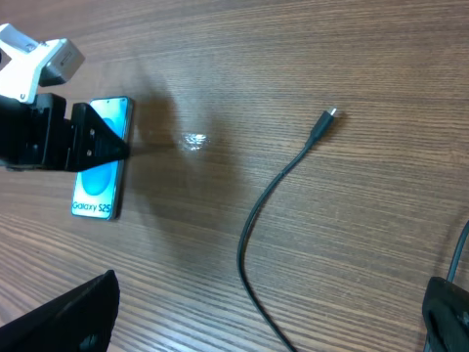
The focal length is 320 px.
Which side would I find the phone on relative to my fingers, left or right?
Left
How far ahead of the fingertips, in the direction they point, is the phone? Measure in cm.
Approx. 25.3 cm
